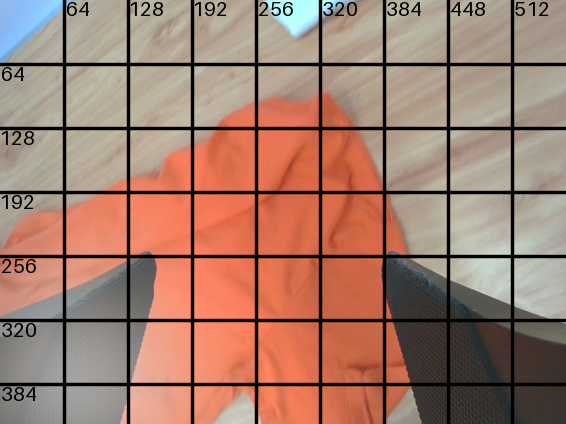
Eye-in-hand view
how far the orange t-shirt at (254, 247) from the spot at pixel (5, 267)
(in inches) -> 14.3 in.
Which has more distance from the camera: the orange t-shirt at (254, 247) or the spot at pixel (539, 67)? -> The orange t-shirt at (254, 247).
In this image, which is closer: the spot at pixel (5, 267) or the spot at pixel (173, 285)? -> The spot at pixel (173, 285).
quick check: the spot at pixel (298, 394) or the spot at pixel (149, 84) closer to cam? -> The spot at pixel (298, 394).
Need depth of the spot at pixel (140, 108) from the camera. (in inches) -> 18.2 in.
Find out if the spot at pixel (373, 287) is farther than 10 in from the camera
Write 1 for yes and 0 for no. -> 1
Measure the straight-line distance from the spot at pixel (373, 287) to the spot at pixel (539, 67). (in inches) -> 8.8 in.
